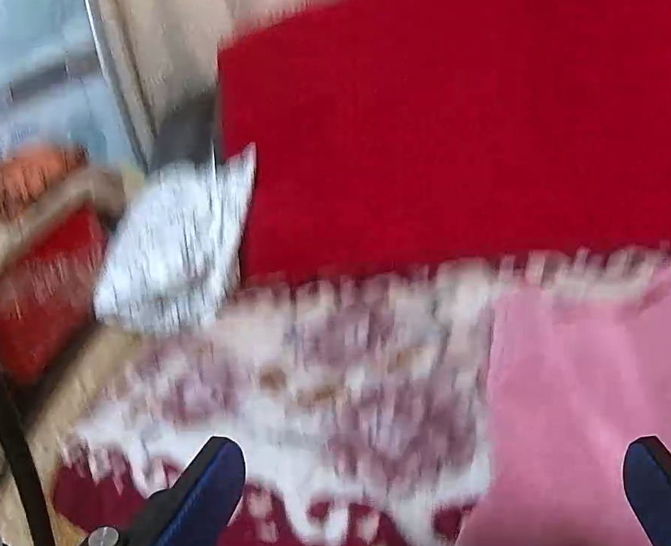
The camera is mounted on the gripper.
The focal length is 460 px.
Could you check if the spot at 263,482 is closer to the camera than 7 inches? nope
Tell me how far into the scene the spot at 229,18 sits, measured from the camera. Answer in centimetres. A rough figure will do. The depth is 101 centimetres.
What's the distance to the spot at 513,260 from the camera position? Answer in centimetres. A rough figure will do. Around 54 centimetres.
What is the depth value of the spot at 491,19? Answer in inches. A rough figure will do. The camera is 24 inches from the spot at 491,19.
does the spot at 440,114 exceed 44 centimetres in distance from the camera yep
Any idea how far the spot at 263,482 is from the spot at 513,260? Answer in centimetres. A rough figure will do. That's roughly 39 centimetres.
